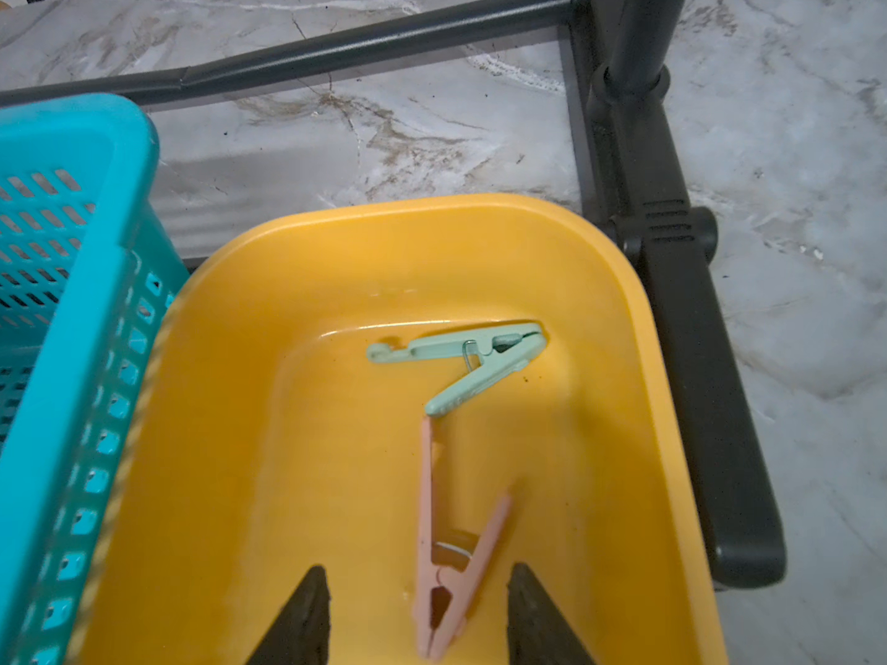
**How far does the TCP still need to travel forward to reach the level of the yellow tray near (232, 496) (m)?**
Around 0.063 m forward.

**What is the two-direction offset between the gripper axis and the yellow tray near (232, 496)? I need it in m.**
The alignment correction needed for the yellow tray near (232, 496) in the gripper's frame is 0.076 m to the left and 0.036 m down.

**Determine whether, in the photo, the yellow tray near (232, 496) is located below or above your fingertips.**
In the photo, the yellow tray near (232, 496) is above the fingertips.

